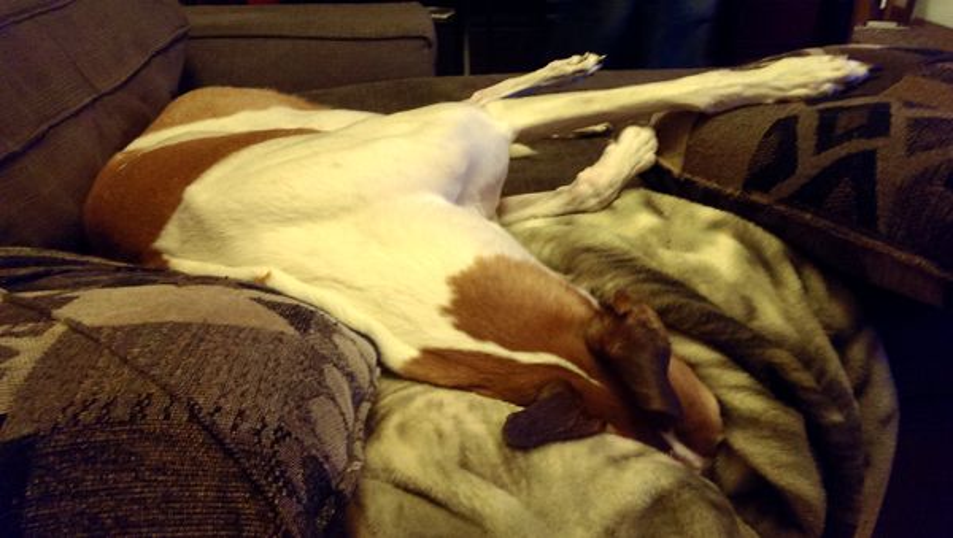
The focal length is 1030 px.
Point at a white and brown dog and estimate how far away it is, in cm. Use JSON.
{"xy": [434, 232], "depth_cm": 110.1}
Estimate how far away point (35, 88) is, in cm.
117.2
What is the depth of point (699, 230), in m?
1.15
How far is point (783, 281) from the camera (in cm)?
108.0
